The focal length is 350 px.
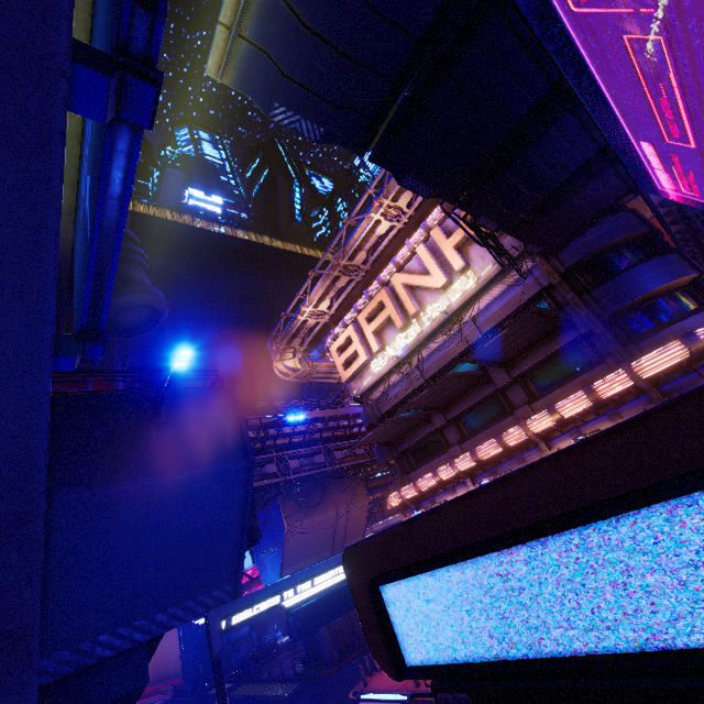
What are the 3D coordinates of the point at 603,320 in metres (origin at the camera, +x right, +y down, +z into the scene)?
(11.47, -1.43, 16.06)

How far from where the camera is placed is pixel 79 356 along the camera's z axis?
7.00 m

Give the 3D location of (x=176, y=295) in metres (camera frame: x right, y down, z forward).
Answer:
(-39.38, -12.71, 79.00)

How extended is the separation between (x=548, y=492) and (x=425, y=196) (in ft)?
36.7

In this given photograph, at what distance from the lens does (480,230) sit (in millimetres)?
13289

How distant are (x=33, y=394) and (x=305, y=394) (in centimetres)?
6561

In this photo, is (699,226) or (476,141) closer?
(476,141)

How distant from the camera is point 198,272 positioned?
3004 inches

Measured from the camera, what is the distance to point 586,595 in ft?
5.42

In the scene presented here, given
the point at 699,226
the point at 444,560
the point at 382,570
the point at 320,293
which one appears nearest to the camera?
the point at 444,560

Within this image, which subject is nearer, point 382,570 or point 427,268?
point 382,570

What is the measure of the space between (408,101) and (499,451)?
16.9 meters

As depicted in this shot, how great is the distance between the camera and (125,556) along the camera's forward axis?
9.28 meters

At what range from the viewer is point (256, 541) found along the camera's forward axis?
12.4 metres

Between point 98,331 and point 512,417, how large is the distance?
18.8 meters

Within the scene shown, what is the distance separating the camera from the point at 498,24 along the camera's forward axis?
7.82 meters

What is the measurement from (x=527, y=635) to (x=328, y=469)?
32.1 meters

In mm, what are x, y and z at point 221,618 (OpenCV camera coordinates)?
(-3590, 7347, 9695)

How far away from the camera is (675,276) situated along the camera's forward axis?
1538cm

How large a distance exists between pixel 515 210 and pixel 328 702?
99.6 ft

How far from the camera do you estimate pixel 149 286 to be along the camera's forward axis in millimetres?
12859

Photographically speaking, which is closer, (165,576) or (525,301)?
(165,576)

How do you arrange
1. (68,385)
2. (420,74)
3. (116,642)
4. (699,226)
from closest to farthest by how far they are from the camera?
1. (420,74)
2. (116,642)
3. (699,226)
4. (68,385)
